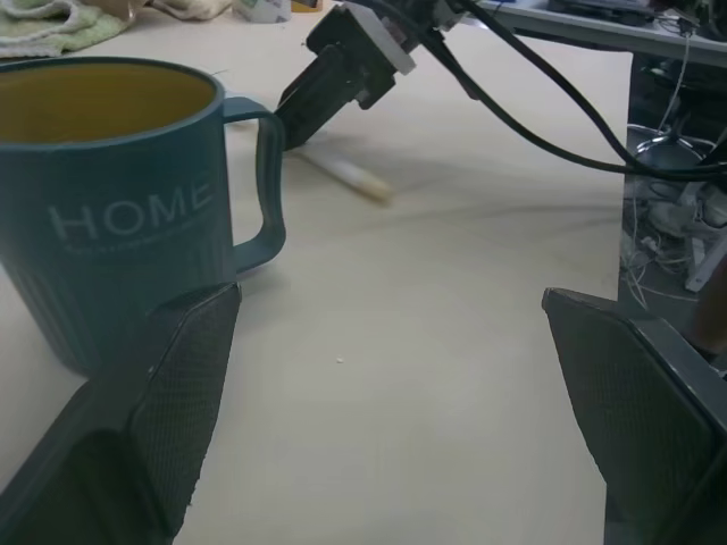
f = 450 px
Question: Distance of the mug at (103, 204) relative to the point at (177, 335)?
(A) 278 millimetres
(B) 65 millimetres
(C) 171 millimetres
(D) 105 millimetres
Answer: (B)

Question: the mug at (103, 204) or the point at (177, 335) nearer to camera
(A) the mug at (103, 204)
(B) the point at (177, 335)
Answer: (B)

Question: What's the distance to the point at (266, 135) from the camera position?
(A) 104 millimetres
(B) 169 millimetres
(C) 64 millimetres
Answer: (B)

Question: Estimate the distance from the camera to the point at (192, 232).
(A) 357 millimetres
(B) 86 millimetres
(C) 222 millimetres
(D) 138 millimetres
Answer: (D)

